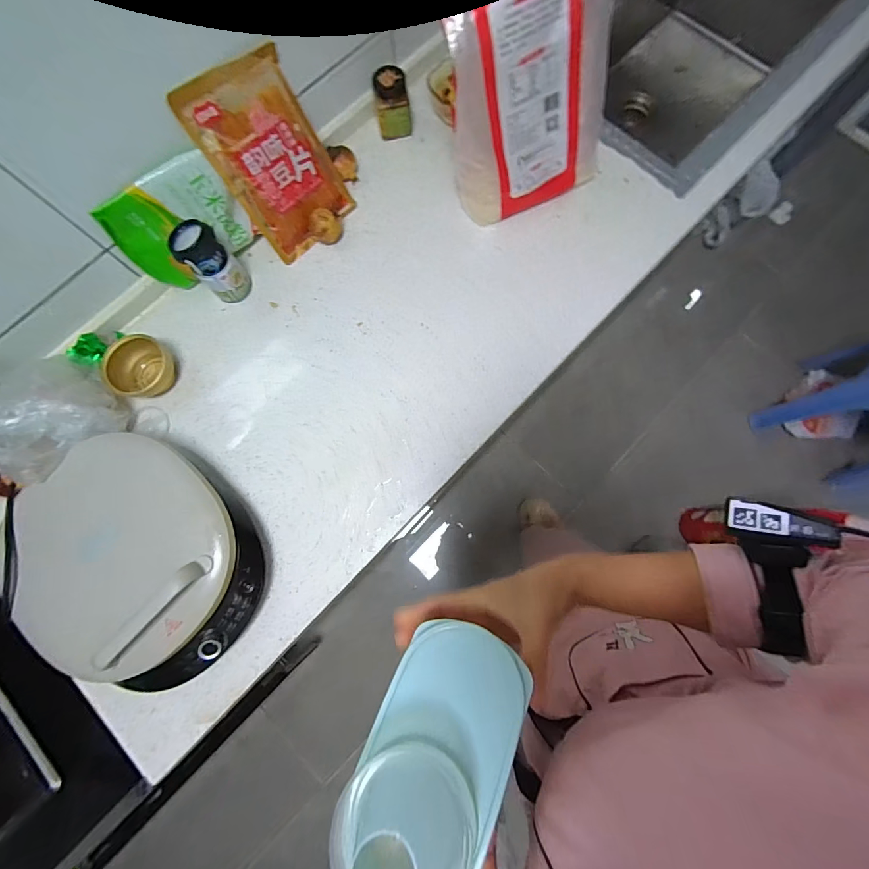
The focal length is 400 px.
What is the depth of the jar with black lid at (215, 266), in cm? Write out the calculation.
Edges: (174, 227), (249, 293)
Real size ≈ 16.2 cm
Size in the image = √((249 − 174)² + (293 − 227)²) = 100 px
Distance from the camera = focal length × real size ÷ size in the image = 400 × 16.2 ÷ 100 = 64.8 cm
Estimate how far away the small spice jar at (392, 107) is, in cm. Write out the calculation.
Edges: (385, 65), (398, 139)
Real size ≈ 13.6 cm
Size in the image = √((398 − 385)² + (139 − 65)²) = 75 px
Distance from the camera = focal length × real size ÷ size in the image = 400 × 13.6 ÷ 75 = 72.5 cm
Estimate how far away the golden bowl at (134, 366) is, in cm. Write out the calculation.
Edges: (100, 368), (178, 368)
Real size ≈ 13.0 cm
Size in the image = 178 − 100 = 78 px
Distance from the camera = focal length × real size ÷ size in the image = 400 × 13.0 ÷ 78 = 66.7 cm
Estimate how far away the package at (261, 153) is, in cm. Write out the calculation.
Edges: (211, 68), (304, 253)
Real size ≈ 33.3 cm
Size in the image = √((304 − 211)² + (253 − 68)²) = 207 px
Distance from the camera = focal length × real size ÷ size in the image = 400 × 33.3 ÷ 207 = 64.3 cm
